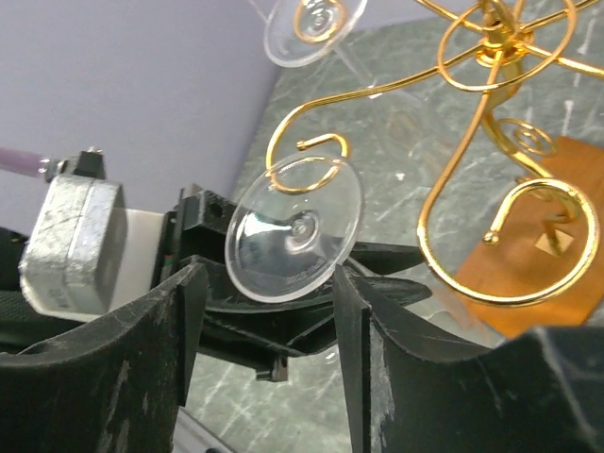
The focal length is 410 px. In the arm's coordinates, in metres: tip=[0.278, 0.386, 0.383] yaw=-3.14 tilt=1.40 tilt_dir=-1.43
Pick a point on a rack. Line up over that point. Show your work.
Rack: at (492, 42)
Going straight down, the gripper lands at: (293, 287)
Gap right in the image ≈ 0.089 m
Gap up in the image ≈ 0.108 m
Image right, in the arm's axes = (cos(yaw), sin(yaw)) = (cos(-3.14), sin(-3.14)) = (-1.000, -0.002)
Image up, in the arm's axes = (-sin(yaw), cos(yaw)) = (0.002, -1.000)
Move = gap right × image right + gap up × image up = 0.089 × (-1.000, -0.002) + 0.108 × (0.002, -1.000) = (-0.089, -0.108) m
Target = tip + move = (0.278, 0.386) + (-0.089, -0.108) = (0.189, 0.278) m
Length of the move = √((-0.089)² + (-0.108)²) = 0.140 m
Lined up before moving (within 0.02 m)? 0.140 ≥ 0.02, so no
